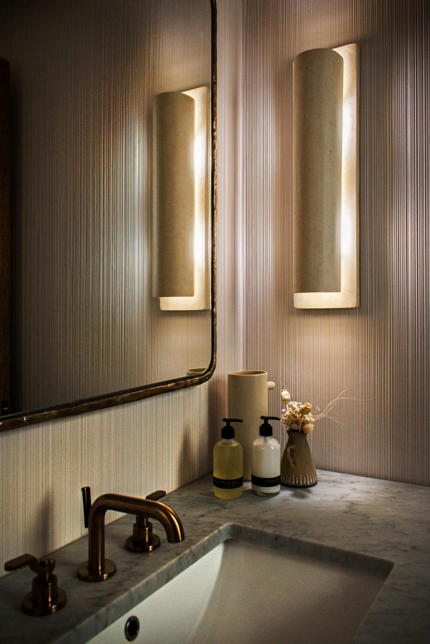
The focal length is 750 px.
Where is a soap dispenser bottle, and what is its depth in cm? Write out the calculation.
Position in the image: (227, 463)
Opposite edges: (227, 497), (229, 418)
Apparent size = sqrt((229 - 227)^2 + (497 - 418)^2) = 79 px
Real size ≈ 17.4 cm
Distance = focal length * real size / apparent size = 750 * 17.4 / 79 = 165.2 cm
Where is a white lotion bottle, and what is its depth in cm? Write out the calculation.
Position in the image: (265, 461)
Opposite edges: (265, 496), (267, 416)
Apparent size = sqrt((267 - 265)^2 + (496 - 416)^2) = 80 px
Real size ≈ 17.4 cm
Distance = focal length * real size / apparent size = 750 * 17.4 / 80 = 163.1 cm
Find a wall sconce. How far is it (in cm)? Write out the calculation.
Position in the image: (325, 179)
Opposite edges: (325, 49), (325, 307)
Apparent size = 307 - 49 = 258 px
Real size ≈ 59.5 cm
Distance = focal length * real size / apparent size = 750 * 59.5 / 258 = 173.0 cm
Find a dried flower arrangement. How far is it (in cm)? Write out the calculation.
Position in the image: (303, 413)
Opposite edges: (281, 415), (346, 399)
Apparent size = sqrt((346 - 281)^2 + (415 - 399)^2) = 67 px
Real size ≈ 15.2 cm
Distance = focal length * real size / apparent size = 750 * 15.2 / 67 = 170.1 cm
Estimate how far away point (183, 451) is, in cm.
169.4
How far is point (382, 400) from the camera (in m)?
1.728
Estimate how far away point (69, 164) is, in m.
1.344
